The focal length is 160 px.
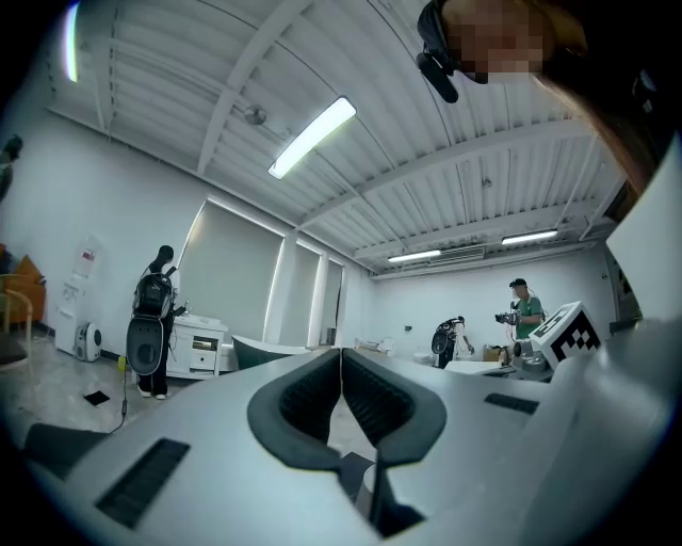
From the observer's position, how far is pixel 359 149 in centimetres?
174.9

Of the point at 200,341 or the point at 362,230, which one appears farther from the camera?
the point at 362,230

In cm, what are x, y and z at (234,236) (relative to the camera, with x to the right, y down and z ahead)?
(-191.9, -63.3, 257.8)

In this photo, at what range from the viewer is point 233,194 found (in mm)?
2306

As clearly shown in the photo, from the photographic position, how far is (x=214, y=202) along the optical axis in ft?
7.404

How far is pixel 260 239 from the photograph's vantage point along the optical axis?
116.57 inches

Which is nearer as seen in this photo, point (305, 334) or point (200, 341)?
point (200, 341)

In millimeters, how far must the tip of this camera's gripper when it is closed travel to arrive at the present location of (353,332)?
4724

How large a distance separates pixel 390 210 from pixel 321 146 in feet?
5.400

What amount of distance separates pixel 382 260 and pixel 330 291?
182.2cm

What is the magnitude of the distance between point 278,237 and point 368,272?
10.366 feet

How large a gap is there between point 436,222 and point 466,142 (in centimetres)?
174.8

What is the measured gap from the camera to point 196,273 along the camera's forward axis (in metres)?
2.035

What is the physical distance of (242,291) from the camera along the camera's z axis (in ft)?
8.578

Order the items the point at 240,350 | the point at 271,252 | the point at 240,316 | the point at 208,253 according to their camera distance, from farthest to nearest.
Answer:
the point at 271,252 > the point at 240,316 > the point at 208,253 > the point at 240,350

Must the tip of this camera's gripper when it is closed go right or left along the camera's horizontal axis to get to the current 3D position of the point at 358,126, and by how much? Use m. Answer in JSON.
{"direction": "right", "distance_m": 0.188}

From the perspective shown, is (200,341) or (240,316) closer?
(200,341)

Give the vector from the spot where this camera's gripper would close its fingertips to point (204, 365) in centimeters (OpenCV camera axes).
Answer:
(-169.8, 110.9, 135.1)

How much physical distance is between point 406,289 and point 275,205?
420.8 cm

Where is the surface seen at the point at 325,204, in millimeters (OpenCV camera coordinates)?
(-285, -1225, 2810)

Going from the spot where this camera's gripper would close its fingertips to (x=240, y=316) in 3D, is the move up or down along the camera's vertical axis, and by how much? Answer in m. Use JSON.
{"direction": "down", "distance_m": 0.745}

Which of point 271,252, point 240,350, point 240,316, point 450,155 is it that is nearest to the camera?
point 450,155

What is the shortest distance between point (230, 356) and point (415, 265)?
16.204ft

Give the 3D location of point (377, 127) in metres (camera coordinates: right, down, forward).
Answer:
(0.411, -1.618, 1.434)

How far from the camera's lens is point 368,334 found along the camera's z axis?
501.1 cm

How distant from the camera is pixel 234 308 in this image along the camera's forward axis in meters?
2.472

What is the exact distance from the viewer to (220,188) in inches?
90.10
